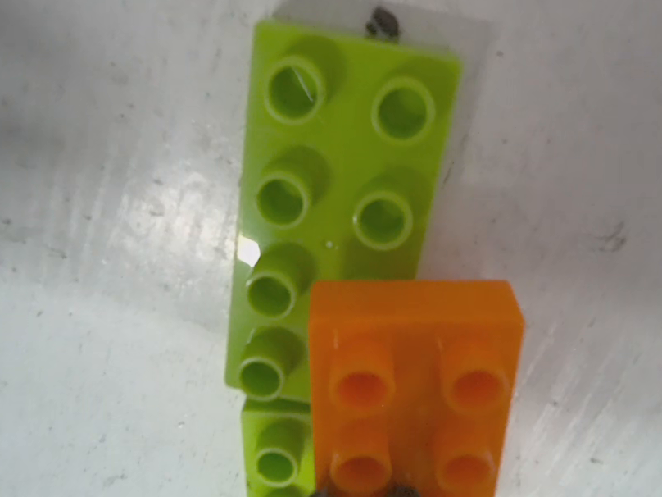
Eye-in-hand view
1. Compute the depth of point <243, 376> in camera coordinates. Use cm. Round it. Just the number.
10
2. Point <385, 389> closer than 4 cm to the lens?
no
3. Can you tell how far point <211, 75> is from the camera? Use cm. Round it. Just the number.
9
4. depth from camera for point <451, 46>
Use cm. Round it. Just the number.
9
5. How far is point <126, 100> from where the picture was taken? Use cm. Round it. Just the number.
9
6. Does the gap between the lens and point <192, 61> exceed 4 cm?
yes
